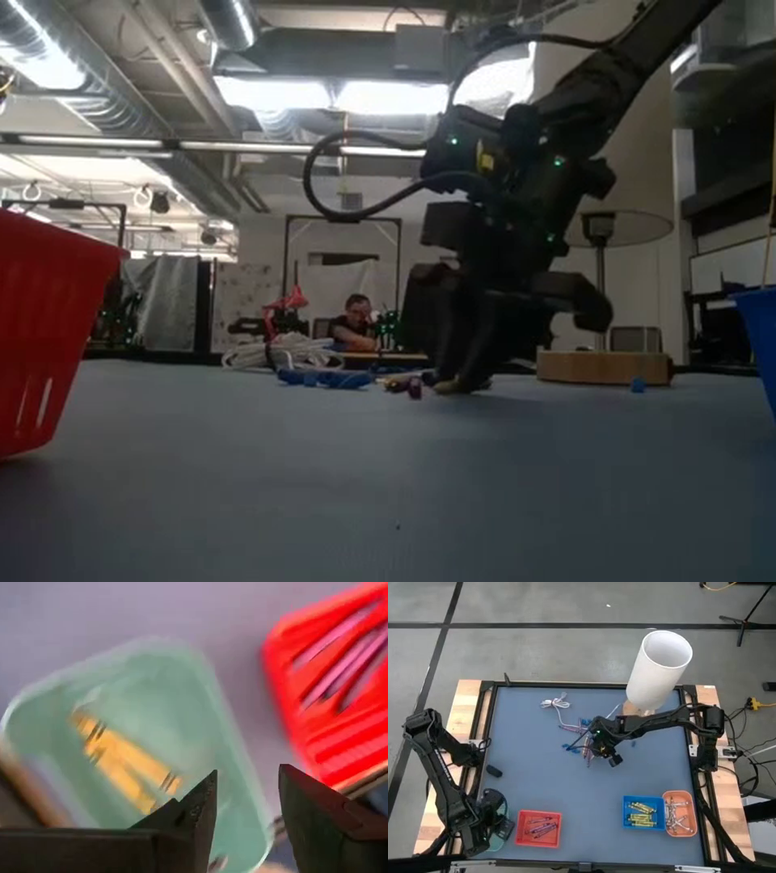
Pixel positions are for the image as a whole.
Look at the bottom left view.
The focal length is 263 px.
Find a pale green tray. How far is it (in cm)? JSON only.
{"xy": [29, 719], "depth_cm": 13.4}
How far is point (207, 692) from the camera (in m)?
0.194
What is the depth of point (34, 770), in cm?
17.4
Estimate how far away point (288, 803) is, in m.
0.090
